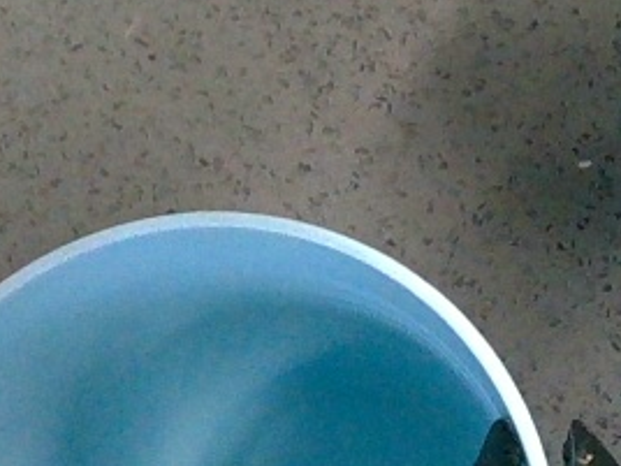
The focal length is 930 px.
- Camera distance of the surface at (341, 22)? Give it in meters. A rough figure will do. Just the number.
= 0.23
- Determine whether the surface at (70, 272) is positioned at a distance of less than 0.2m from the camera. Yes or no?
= yes
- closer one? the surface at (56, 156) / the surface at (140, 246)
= surface at (140, 246)
